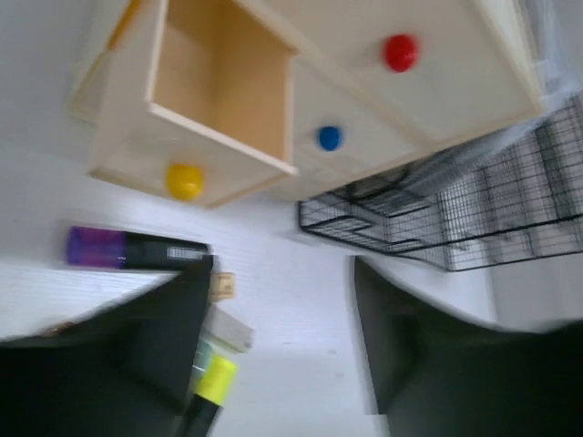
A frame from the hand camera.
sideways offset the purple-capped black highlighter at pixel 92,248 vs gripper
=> It comes to 12.6 centimetres left.
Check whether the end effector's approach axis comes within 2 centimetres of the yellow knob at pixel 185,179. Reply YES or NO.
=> NO
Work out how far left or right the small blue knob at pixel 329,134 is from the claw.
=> 3.2 centimetres right, roughly.
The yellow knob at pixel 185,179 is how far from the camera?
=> I'd say 16.7 centimetres.
